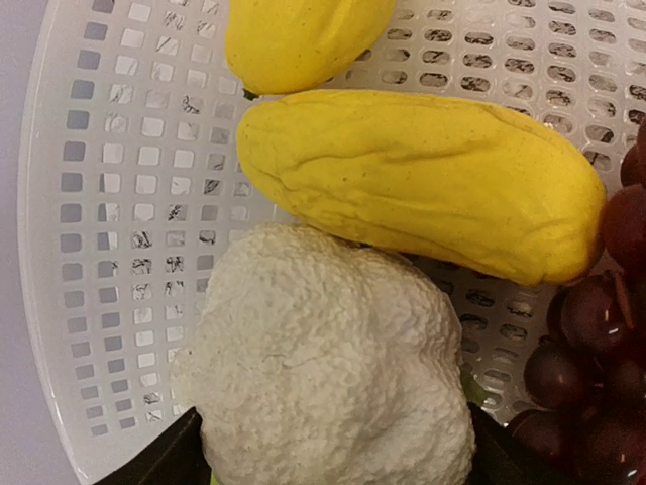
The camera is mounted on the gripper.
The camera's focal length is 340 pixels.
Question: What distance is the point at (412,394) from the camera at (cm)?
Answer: Somewhere near 7.4 centimetres.

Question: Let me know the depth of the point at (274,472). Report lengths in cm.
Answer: Roughly 6.4 centimetres from the viewpoint.

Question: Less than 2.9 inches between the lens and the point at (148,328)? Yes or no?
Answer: No.

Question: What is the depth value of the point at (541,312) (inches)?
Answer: Approximately 4.2 inches.

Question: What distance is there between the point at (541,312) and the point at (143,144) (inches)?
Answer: Around 6.2 inches, point to point.

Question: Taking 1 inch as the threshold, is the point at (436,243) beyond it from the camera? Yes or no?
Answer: Yes.

